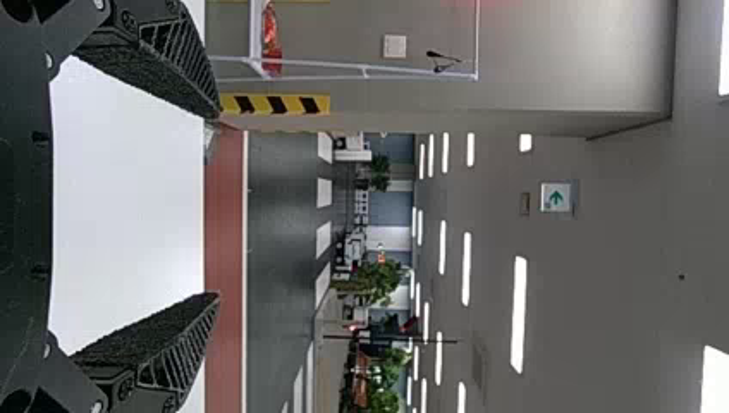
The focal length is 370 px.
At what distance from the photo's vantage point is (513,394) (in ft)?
13.736

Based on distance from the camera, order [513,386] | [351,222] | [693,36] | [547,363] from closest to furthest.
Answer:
[693,36] → [547,363] → [513,386] → [351,222]

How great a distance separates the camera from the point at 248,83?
209.3cm

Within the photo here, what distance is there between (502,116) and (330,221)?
6.608 meters

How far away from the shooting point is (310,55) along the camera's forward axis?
6.896 ft

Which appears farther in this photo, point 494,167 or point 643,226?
point 494,167

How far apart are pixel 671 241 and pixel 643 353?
0.708 meters

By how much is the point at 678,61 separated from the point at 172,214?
2576 mm

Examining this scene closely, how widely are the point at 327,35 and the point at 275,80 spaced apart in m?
0.392

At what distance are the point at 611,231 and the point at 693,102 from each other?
962 millimetres

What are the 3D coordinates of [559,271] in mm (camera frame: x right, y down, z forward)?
(1710, 580, 3249)

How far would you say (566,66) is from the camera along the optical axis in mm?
2034

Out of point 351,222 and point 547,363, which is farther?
point 351,222

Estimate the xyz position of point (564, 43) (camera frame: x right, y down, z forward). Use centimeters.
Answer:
(110.2, -88.6, 203.2)

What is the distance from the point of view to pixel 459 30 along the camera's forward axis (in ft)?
6.773

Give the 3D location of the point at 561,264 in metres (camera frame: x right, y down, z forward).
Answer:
(1.715, 0.517, 3.230)

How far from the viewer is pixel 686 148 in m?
1.919

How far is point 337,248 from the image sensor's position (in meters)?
9.711

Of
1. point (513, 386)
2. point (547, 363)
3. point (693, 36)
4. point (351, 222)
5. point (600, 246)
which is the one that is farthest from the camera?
point (351, 222)

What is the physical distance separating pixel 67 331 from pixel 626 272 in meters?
2.834

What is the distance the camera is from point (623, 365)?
2.371m

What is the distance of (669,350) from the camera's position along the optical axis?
78.64 inches

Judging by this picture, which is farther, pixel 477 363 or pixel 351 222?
pixel 351 222
